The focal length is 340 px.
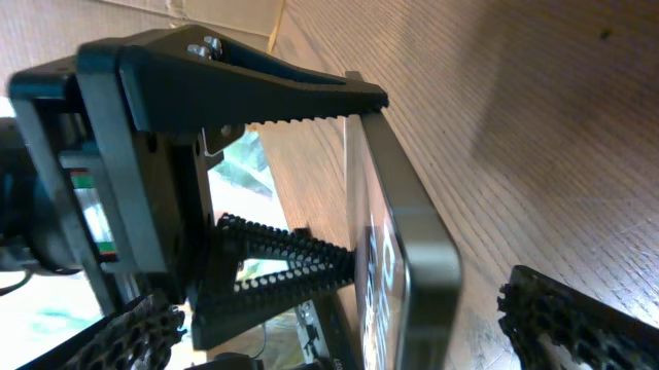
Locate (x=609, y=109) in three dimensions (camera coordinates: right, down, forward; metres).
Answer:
(0.135, -0.035, 0.158)

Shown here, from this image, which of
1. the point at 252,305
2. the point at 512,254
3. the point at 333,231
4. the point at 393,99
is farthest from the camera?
the point at 333,231

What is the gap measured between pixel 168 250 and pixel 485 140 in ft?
0.649

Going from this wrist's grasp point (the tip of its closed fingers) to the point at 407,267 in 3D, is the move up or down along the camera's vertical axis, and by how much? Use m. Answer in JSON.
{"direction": "up", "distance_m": 0.023}

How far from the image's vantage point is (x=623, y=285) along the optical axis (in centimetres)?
15.2

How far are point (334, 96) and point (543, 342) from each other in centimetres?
8.3

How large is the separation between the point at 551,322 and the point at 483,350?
0.172 m

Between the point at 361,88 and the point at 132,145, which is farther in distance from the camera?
the point at 361,88

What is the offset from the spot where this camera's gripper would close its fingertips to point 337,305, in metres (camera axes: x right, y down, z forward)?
(0.013, 0.109, 0.296)

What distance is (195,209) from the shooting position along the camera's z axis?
0.490 ft

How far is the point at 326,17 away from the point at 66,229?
16.55 inches

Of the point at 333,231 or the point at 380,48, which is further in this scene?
the point at 333,231

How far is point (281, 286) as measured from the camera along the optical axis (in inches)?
5.70

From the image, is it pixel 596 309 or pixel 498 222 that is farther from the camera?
pixel 498 222

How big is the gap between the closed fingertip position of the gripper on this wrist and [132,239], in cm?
6.0

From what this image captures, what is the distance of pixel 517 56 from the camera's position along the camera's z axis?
200 millimetres

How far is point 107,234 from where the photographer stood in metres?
0.097

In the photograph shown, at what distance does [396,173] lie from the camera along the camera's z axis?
0.069m

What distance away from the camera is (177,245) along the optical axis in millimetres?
120

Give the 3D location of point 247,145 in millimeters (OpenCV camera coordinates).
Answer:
(-190, -91, 806)

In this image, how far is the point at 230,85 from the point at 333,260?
0.329 feet

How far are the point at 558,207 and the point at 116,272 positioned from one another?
0.205m

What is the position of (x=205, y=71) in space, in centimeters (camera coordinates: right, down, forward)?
(-3.0, -2.8, 8.3)

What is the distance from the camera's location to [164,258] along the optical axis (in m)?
0.105

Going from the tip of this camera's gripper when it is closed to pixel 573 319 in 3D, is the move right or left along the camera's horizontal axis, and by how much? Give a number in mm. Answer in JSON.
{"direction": "right", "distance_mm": 52}

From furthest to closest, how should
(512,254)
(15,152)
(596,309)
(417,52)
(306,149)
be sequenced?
1. (306,149)
2. (417,52)
3. (512,254)
4. (15,152)
5. (596,309)

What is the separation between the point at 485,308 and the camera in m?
0.216
